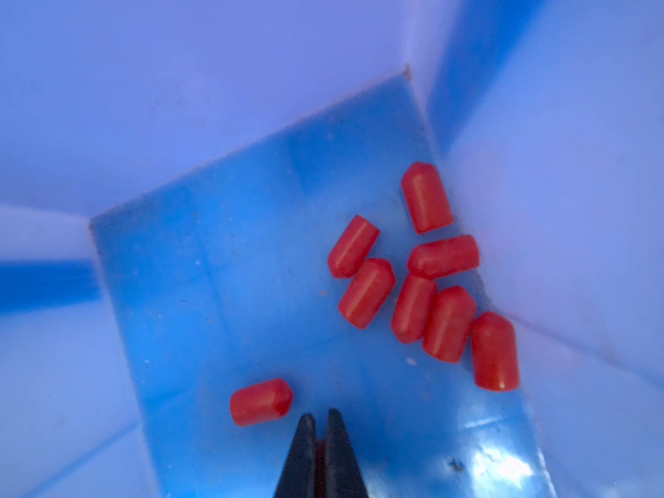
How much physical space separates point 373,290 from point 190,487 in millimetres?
95

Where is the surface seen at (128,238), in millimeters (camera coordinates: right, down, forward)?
(-78, -4, 116)

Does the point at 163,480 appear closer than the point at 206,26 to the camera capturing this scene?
No

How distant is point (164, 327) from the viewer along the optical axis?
0.370ft

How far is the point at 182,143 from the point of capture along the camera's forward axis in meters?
0.094

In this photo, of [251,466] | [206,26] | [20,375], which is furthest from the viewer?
[251,466]

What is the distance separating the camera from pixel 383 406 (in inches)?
3.90

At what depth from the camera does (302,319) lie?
10.4 centimetres

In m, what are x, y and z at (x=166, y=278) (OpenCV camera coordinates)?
(-0.061, 0.010, 0.113)

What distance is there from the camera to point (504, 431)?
0.093 meters

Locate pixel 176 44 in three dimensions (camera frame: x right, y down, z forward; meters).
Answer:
(-0.031, -0.038, 0.062)

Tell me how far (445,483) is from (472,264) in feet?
0.207

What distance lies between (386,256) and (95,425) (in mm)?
106

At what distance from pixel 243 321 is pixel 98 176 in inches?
2.43

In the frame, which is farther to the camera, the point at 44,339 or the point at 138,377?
the point at 138,377

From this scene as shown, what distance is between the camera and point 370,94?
0.101m

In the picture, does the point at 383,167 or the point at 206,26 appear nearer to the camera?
the point at 206,26

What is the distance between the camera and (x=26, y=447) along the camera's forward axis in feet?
0.261

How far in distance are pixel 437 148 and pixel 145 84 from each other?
0.079m

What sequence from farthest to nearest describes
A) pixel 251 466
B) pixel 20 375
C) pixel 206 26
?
pixel 251 466 > pixel 20 375 > pixel 206 26

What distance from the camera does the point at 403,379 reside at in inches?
3.87

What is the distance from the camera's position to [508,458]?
3.64 inches
